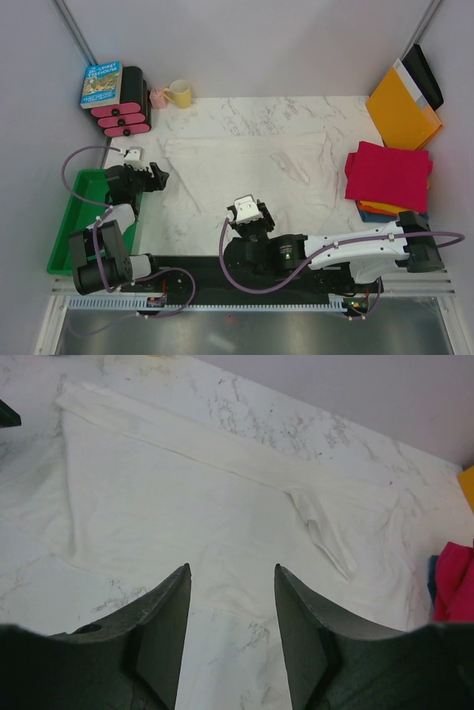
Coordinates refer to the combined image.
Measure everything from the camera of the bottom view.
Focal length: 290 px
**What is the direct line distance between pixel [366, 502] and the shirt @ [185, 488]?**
351 mm

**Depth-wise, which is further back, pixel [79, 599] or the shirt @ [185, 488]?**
the shirt @ [185, 488]

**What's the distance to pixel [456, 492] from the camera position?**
671 mm

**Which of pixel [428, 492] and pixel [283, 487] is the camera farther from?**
pixel [428, 492]

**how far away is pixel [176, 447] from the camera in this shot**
507 mm

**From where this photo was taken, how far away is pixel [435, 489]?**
653 mm

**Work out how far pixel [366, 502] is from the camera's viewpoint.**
563 mm

